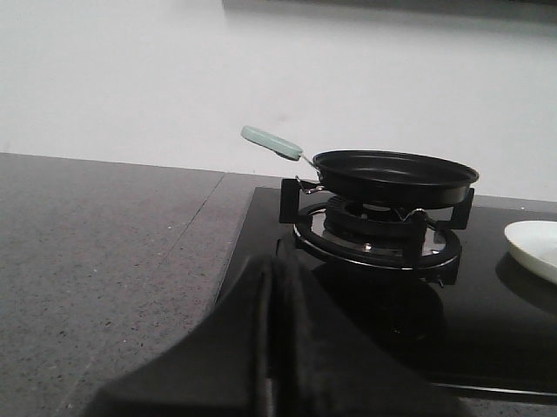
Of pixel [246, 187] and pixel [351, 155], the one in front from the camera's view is pixel [351, 155].
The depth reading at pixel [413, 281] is 0.378m.
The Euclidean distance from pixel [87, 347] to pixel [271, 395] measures 0.231m.
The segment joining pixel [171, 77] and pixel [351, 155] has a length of 0.357m.
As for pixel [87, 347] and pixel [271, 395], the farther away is pixel [87, 347].
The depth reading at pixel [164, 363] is 0.062m.
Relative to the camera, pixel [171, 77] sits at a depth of 0.705m.
